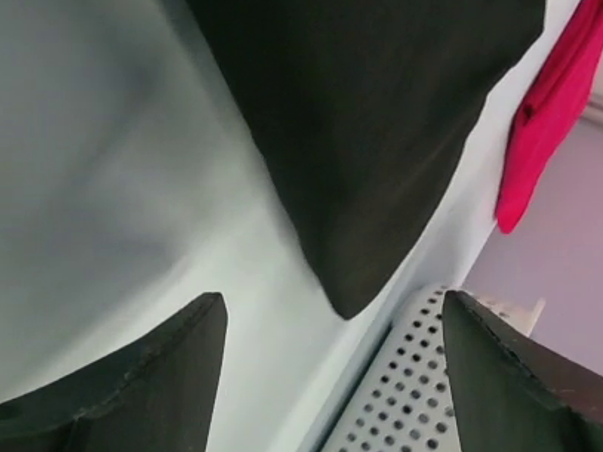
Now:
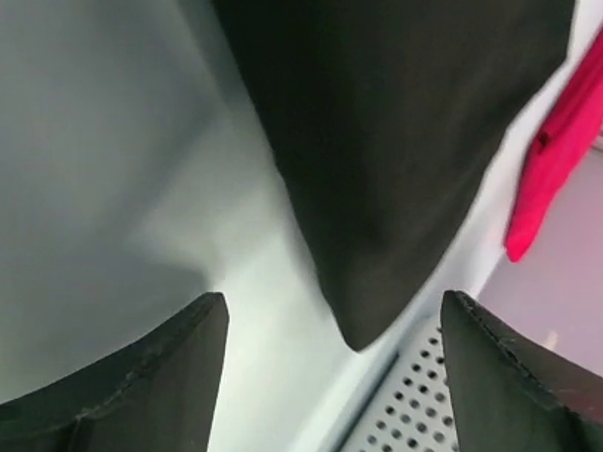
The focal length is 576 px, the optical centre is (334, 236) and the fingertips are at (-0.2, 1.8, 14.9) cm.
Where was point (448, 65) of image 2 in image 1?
[414, 42]
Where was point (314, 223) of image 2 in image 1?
[294, 194]
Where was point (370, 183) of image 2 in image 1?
[343, 154]
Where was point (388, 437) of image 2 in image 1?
[384, 405]
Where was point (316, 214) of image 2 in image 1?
[292, 183]
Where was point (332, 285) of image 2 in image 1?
[318, 257]
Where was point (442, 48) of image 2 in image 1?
[407, 25]
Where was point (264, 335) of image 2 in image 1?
[252, 305]
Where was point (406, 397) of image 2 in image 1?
[400, 367]
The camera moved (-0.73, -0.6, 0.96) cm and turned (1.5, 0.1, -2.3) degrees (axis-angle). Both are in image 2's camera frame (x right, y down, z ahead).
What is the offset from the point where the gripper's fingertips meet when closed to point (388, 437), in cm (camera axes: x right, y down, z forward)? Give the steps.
Match in image 1: (384, 405)
Lens distortion: small
Without the rotation = (384, 405) rotated by (-1.5, -0.1, 2.3) degrees = (376, 423)
Parallax in y = 423 - 437 = -14 px
Pixels from centre = 423 - 236 = 187 px
Depth = (focal length · move down - pixels from centre · move ahead) / parallax = (576 · (-0.6) - 187 · 0.96) / (-14) = (-345.6 - 179.52) / (-14) = -525.12 / (-14) = 37.5 cm
Right of the camera = (x - centre x) · depth / focal length = (388 - 334) · 37.5 / 576 = 3.5 cm
Down from the camera = (y - centre y) · depth / focal length = (437 - 236) · 37.5 / 576 = 13.1 cm
From the fingertips = (right, down, depth) - fingertips = (3.5, 13.1, 37.5) - (-0.2, 1.8, 14.9) = (3.7, 11.3, 22.6) cm
Would closing now pinch that exact spot? no
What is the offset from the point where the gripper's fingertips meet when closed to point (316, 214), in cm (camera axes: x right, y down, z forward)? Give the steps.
Match in image 1: (292, 183)
Lens distortion: small
Without the rotation = (292, 183) rotated by (-1.5, -0.1, 2.3) degrees = (293, 197)
Parallax in x = 293 - 316 = -23 px
Pixels from centre = 293 - 334 = -41 px
Depth = (focal length · move right - pixels from centre · move ahead) / parallax = (576 · (-0.73) - (-41) · 0.96) / (-23) = (-420.48 - (-39.36)) / (-23) = -381.12 / (-23) = 16.6 cm
Right of the camera = (x - centre x) · depth / focal length = (316 - 334) · 16.6 / 576 = -0.5 cm
Down from the camera = (y - centre y) · depth / focal length = (214 - 236) · 16.6 / 576 = -0.6 cm
From the fingertips = (right, down, depth) - fingertips = (-0.5, -0.6, 16.6) - (-0.2, 1.8, 14.9) = (-0.3, -2.4, 1.7) cm
Would closing now pinch that exact spot? no
